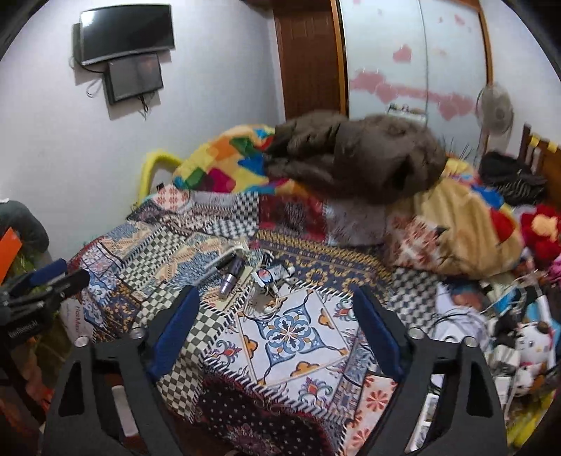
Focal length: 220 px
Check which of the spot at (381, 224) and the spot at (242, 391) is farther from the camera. the spot at (381, 224)
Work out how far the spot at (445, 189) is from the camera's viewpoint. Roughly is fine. 45 centimetres
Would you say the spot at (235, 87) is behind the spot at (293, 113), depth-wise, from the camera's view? no
